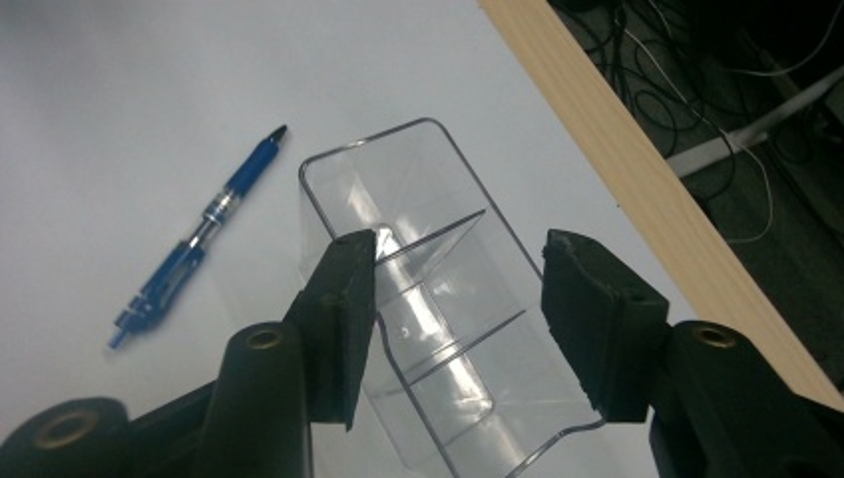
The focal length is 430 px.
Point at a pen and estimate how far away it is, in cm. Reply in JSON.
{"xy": [144, 313], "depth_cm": 20.5}
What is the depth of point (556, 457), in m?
0.24
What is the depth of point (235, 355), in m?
0.06
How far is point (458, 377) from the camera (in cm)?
23.9
